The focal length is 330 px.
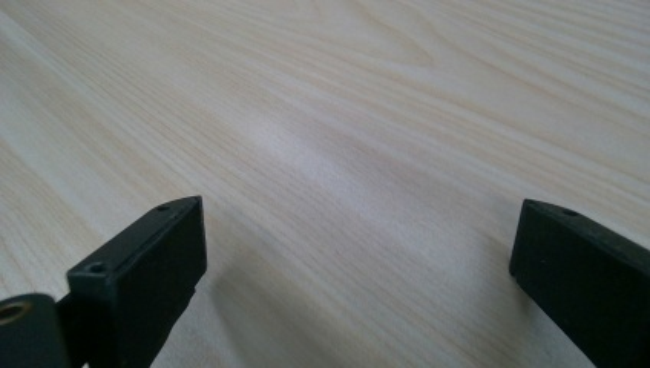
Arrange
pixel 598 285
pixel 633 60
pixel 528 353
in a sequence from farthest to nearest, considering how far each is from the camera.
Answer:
pixel 633 60
pixel 528 353
pixel 598 285

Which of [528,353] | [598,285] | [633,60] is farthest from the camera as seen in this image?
[633,60]

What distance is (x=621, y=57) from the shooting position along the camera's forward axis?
13.4cm

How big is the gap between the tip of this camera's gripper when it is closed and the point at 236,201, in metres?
0.039

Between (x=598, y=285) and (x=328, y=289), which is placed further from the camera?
(x=328, y=289)

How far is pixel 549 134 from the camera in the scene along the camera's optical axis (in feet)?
0.391

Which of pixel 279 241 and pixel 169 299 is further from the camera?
pixel 279 241

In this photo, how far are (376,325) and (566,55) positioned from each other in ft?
0.437

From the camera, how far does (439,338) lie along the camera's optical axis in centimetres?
9.1

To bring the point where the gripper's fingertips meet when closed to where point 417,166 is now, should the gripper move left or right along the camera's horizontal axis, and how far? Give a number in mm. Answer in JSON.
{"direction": "right", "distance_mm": 24}

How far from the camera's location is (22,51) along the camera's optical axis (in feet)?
0.519

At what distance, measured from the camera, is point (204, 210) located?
111 mm

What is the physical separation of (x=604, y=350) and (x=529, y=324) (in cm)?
3.2

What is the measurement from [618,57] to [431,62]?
0.075 meters

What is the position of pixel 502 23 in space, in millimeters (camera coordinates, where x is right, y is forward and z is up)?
(79, 148, 72)

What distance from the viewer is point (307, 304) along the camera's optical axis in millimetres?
97

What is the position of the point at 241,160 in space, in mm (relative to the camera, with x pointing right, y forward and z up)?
(-30, 121, 9)

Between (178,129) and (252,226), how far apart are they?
2.06 inches

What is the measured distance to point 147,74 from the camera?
0.145 metres

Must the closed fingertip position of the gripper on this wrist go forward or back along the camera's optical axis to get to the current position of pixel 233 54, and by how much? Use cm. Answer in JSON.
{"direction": "forward", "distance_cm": 3.6}

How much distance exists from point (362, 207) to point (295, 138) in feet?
0.121

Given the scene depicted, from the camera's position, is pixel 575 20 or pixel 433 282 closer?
pixel 433 282

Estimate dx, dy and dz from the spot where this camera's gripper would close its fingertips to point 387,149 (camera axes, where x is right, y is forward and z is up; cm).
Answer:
(1.4, 0.7, 1.9)

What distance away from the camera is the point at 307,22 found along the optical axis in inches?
6.11

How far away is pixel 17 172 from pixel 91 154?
0.090 feet

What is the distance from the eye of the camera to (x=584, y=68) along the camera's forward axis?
133 mm

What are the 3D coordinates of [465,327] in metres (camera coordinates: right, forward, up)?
(0.039, 0.092, -0.040)
